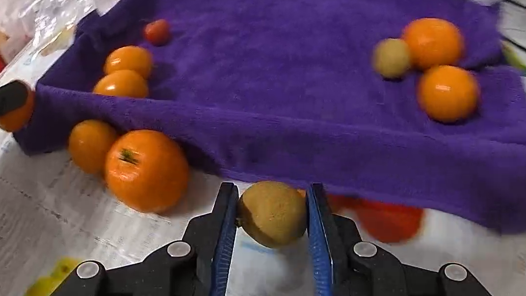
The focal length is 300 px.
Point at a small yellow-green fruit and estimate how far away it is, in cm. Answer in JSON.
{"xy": [274, 213], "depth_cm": 10.2}
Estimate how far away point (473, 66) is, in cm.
16.2
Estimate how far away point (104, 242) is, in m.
0.135
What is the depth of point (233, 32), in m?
0.247
